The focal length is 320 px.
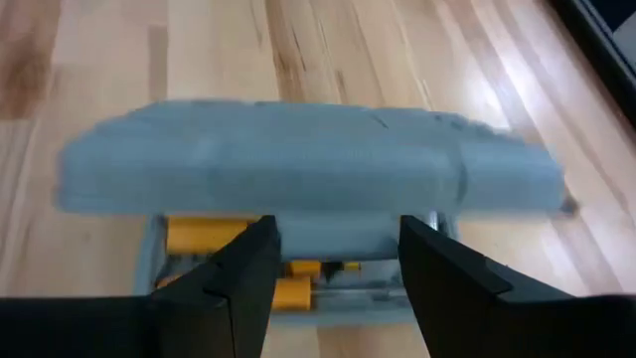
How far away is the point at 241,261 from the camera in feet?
0.237

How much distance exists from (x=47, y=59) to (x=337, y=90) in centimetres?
24.6

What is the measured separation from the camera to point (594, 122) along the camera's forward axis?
30.9cm

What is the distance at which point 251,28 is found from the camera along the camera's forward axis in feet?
1.018

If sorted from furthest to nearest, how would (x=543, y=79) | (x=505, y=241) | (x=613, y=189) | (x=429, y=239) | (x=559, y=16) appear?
(x=559, y=16), (x=543, y=79), (x=613, y=189), (x=505, y=241), (x=429, y=239)

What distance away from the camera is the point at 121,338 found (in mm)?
37

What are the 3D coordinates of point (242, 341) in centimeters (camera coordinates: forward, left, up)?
(6.9, 1.6, -3.4)

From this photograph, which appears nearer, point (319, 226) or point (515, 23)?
point (319, 226)

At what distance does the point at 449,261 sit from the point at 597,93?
37.4 cm

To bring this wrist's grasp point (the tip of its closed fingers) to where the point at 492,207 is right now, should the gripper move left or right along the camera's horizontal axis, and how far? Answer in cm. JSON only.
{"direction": "right", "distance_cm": 5.8}

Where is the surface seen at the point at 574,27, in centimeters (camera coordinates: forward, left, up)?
(35.7, -28.7, 17.0)

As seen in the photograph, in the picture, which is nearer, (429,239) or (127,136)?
(429,239)

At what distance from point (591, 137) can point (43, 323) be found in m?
0.396

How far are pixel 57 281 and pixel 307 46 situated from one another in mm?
268

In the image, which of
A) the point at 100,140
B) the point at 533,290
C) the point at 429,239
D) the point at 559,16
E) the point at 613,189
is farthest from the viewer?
the point at 559,16

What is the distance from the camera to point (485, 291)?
6.2 centimetres

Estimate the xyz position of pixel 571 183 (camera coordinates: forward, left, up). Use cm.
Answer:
(27.7, -22.0, -0.3)

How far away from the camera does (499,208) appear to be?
127mm

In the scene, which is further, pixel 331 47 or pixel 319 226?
pixel 331 47

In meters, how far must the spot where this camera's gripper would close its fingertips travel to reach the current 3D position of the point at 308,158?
0.030

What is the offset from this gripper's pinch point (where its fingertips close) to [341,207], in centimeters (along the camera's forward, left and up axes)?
(1.0, 0.2, 0.9)

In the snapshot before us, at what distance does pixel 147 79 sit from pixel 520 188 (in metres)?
0.281

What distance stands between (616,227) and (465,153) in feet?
0.790

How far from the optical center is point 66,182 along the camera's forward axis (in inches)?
4.27

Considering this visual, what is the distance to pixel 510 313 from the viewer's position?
5.5 centimetres

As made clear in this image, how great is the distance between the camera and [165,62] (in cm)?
28.1

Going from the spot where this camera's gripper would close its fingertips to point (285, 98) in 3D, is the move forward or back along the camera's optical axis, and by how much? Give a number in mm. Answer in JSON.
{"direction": "forward", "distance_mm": 171}
